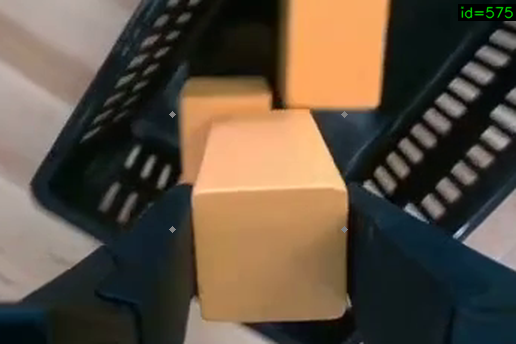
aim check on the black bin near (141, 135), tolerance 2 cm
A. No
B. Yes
A
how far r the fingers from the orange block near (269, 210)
1.8 cm
